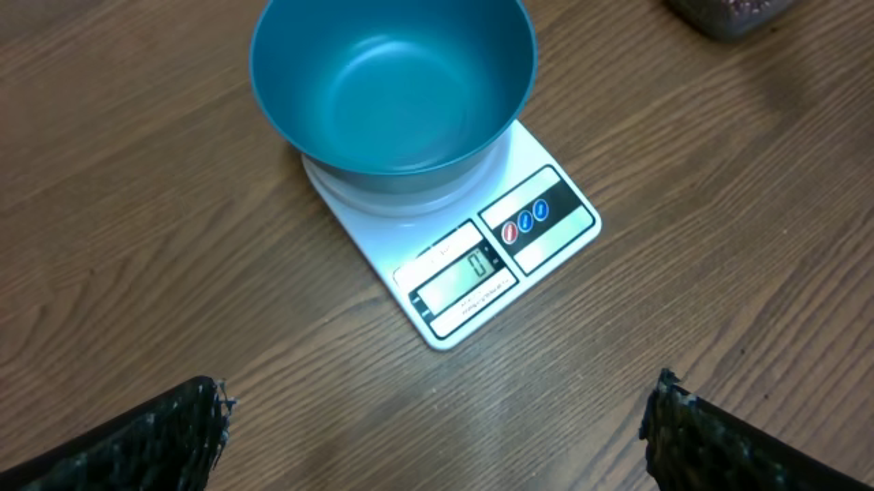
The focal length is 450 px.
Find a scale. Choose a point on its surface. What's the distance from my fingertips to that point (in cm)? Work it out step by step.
Where the fingertips would meet: at (434, 403), depth ≈ 9.5 cm
Scale: at (462, 240), depth ≈ 30.4 cm
Ahead = object depth - fingertip depth = 30.4 - 9.5 = 20.9 cm
Right of the fingertips ≈ 1.7 cm
Down from the fingertips ≈ -3.8 cm
Straight-line distance = √(ahead² + right² + down²) = √(20.9² + 1.7² + (-3.8)²) = 21.3 cm
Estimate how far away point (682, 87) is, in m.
0.372
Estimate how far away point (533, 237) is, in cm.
30.8
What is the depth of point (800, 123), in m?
0.361
